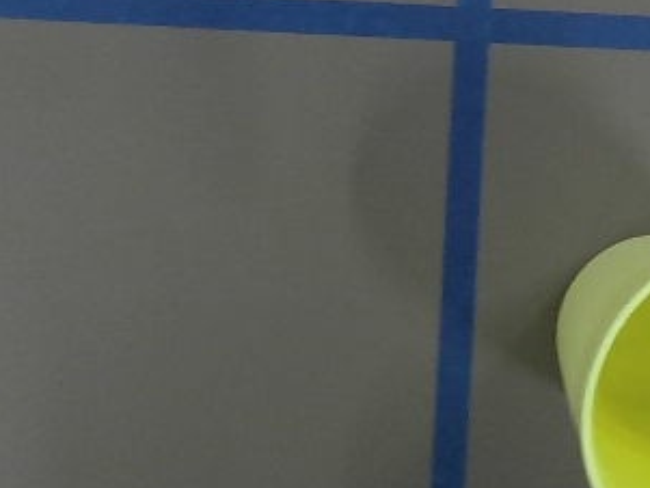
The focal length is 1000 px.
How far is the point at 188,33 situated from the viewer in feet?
0.926

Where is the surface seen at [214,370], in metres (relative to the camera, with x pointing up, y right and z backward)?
(-0.035, -0.031, -0.295)

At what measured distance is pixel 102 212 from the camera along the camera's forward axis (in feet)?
0.951

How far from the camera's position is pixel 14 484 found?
0.989ft

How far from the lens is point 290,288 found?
291mm

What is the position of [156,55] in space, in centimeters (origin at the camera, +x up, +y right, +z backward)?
(5.3, -4.7, -28.3)

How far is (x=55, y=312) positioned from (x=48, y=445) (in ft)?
0.125

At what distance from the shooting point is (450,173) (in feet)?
0.935

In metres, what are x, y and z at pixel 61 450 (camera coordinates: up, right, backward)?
(-0.057, -0.073, -0.300)

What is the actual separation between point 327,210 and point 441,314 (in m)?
0.045

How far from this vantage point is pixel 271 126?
28.5cm

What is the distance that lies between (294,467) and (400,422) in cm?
3.3

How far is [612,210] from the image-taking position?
0.934 feet

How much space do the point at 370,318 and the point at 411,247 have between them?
0.93 inches

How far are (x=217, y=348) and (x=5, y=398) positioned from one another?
0.196 feet

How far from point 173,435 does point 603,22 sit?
0.170 meters

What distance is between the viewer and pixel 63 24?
0.929 feet

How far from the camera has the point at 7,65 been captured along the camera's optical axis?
0.285m
